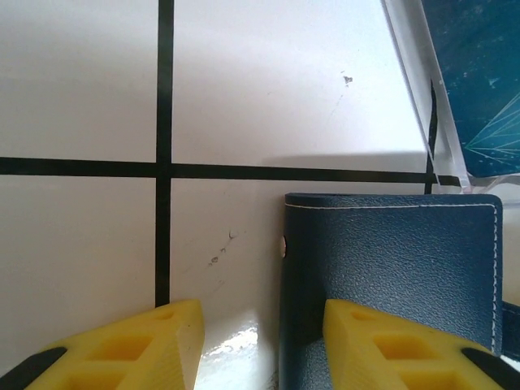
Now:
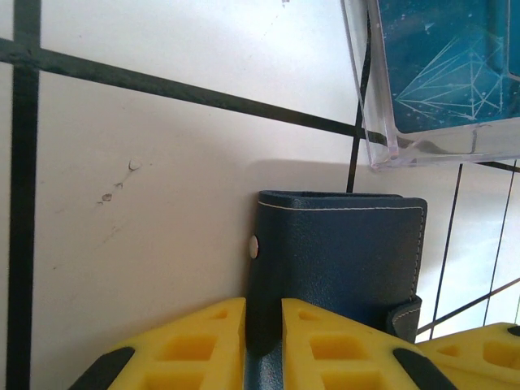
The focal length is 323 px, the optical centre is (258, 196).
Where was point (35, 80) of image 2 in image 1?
[168, 185]
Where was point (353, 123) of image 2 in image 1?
[424, 172]
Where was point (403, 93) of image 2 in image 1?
[472, 141]
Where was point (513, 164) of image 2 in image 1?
out of view
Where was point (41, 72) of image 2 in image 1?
[171, 179]
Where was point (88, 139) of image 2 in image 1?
[202, 219]
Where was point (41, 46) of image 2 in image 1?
[172, 162]
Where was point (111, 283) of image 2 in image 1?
[219, 323]
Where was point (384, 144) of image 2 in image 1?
[457, 184]
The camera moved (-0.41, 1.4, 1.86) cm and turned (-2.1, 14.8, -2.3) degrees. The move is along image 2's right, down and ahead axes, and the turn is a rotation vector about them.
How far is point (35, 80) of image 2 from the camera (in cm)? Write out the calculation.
Same point in image 1: (168, 185)
Lens distortion: small
With the camera's turn undone = (168, 185) rotated by (2.1, -14.8, 2.3) degrees = (69, 165)
Shift in y = 165 − 80 = 85 px
Pixels from centre = 165 − 196 = -31 px
Depth = (focal length × move down − pixels from centre × move ahead) / shift = (323 × 1.4 − (-31) × 1.86) / 85 = (452.2 − (-57.66)) / 85 = 509.86 / 85 = 6.0 cm
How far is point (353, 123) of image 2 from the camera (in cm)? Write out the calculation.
Same point in image 1: (424, 172)
Lens distortion: small
With the camera's turn undone = (424, 172) rotated by (2.1, -14.8, 2.3) degrees = (330, 167)
Shift in y = 167 − 123 = 44 px
Pixels from centre = 167 − 196 = -29 px
Depth = (focal length × move down − pixels from centre × move ahead) / shift = (323 × 1.4 − (-29) × 1.86) / 44 = (452.2 − (-53.94)) / 44 = 506.14 / 44 = 11.5 cm
